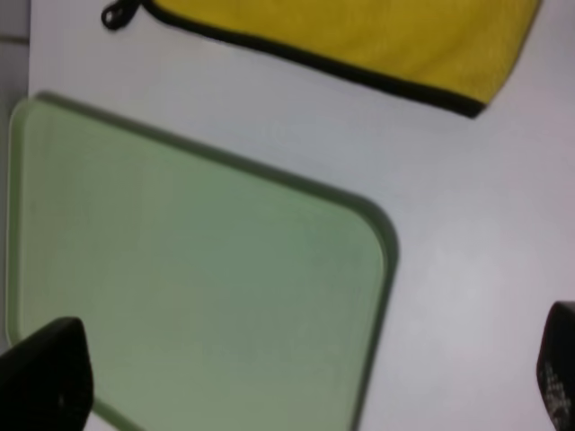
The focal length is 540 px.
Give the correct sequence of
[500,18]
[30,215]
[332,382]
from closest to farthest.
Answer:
1. [500,18]
2. [332,382]
3. [30,215]

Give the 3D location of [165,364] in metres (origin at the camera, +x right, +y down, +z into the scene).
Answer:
(-0.107, 0.123, 0.463)

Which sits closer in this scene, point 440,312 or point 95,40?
point 440,312

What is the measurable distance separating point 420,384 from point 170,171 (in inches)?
9.58

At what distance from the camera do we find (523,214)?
0.310 metres

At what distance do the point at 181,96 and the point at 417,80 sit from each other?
187 mm

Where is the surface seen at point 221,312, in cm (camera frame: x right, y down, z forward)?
(-5.5, 7.3, 42.5)

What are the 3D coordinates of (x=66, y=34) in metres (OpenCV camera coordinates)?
(-0.192, -0.157, 0.468)

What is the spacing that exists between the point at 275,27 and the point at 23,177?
0.303 meters

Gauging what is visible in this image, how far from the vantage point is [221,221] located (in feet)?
1.355

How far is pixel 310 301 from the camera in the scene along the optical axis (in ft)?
1.256

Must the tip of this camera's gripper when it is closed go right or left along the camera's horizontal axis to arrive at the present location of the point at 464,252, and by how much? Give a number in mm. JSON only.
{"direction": "right", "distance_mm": 100}

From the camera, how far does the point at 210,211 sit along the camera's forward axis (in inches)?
16.42

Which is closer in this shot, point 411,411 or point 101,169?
point 411,411

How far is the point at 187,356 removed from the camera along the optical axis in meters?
0.450

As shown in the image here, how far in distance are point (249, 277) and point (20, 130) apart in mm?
274

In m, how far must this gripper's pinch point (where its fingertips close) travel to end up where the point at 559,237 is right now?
0.230

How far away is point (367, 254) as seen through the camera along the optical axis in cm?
35.7

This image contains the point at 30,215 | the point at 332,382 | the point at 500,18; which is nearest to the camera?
the point at 500,18

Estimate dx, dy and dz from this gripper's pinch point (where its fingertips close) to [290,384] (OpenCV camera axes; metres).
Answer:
(-0.005, 0.092, 0.279)

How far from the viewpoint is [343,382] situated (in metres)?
0.381

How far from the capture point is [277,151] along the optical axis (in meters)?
0.383

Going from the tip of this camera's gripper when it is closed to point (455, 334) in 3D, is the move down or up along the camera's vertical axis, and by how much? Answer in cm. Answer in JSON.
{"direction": "down", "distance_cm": 4.1}

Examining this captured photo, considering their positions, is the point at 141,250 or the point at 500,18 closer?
the point at 500,18

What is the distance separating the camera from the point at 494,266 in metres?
0.322

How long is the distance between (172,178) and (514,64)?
0.847 feet

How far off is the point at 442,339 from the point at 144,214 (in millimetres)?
254
